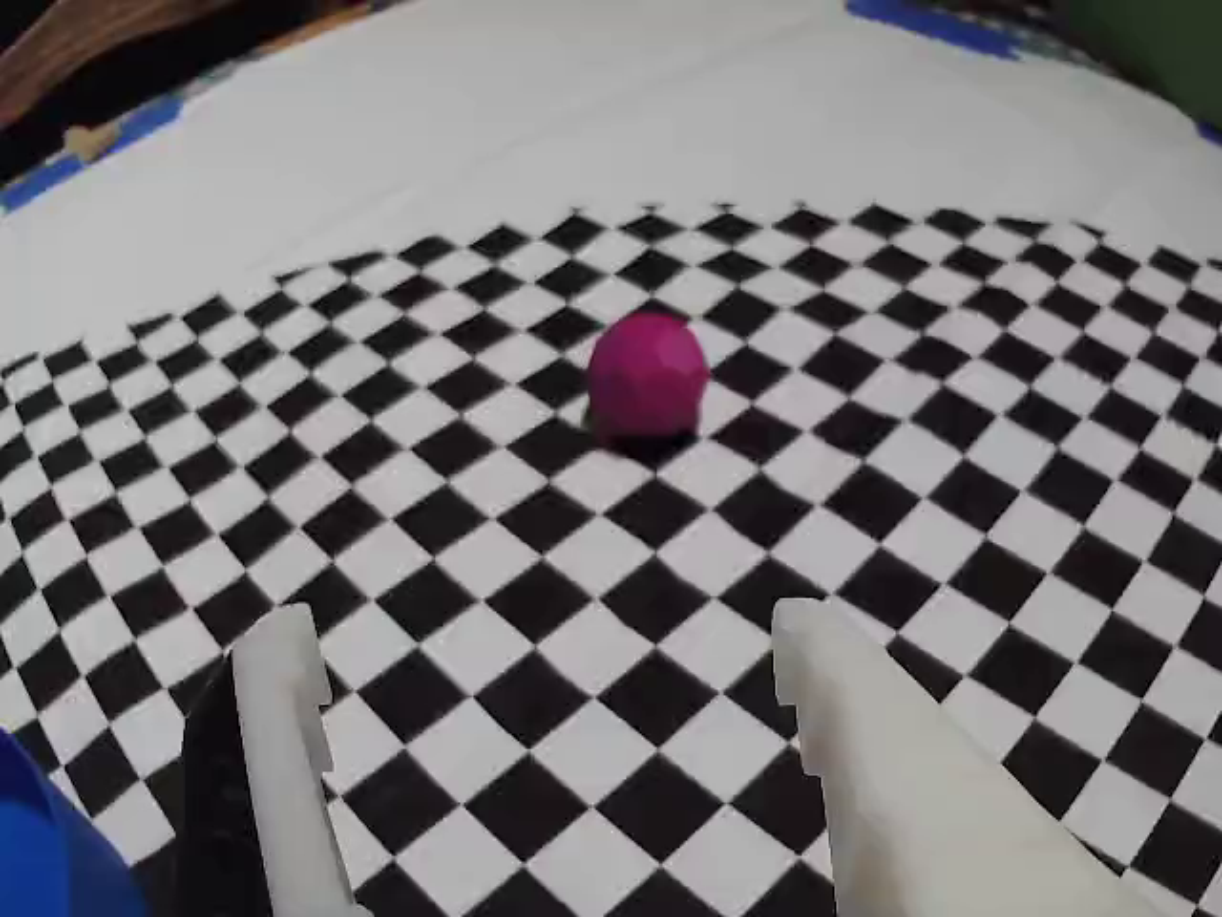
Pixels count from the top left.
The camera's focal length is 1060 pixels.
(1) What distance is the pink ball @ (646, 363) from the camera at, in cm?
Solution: About 27.4 centimeters from the camera.
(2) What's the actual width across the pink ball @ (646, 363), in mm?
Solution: I'd say 32 millimeters.
